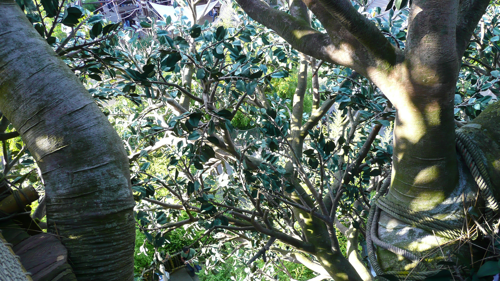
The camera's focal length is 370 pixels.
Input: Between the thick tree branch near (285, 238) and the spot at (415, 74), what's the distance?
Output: They're about 2.72 m apart.
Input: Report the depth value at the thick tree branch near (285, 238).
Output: Looks like 4.81 m.
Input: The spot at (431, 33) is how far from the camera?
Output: I'd estimate 2.97 m.
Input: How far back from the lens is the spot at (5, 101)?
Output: It's roughly 2.45 m from the lens.
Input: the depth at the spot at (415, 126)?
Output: About 3.14 m.
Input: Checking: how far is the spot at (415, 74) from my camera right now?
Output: It's roughly 3.02 m from the lens.
